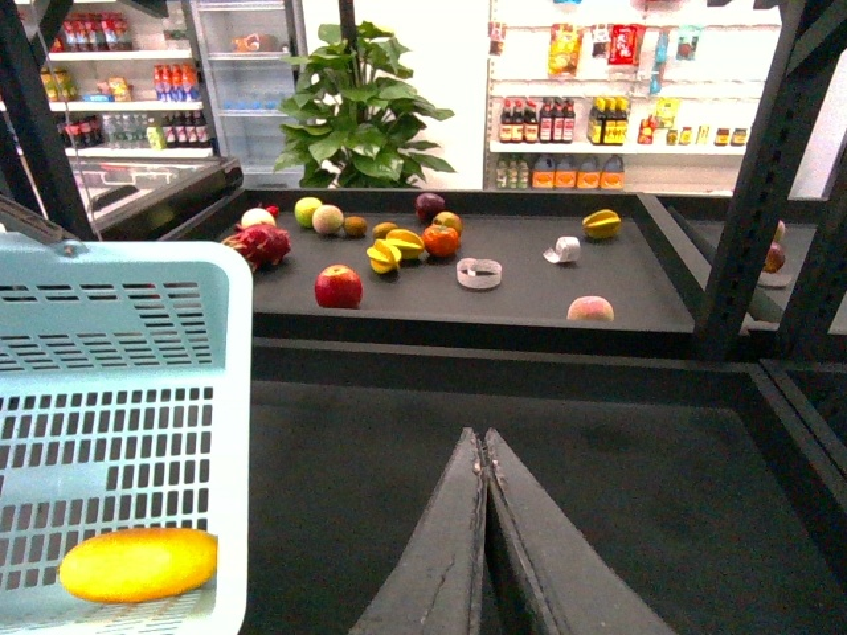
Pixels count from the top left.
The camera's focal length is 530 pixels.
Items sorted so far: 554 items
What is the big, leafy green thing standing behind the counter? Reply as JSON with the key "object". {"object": "plant"}
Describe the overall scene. A gripper reaches in over a dark surface, with a pale plastic basket on the left. Beyond it is a black display counter scattered with assorted fruit. In the background are a leafy green plant and white shelves stocked with bottles and packaged goods.
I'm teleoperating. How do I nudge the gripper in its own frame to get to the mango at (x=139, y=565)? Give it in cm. left by 22.7 / down by 29.2 / forward by 17.8
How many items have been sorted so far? 554 items
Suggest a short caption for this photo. Robot gripper at a mock grocery store
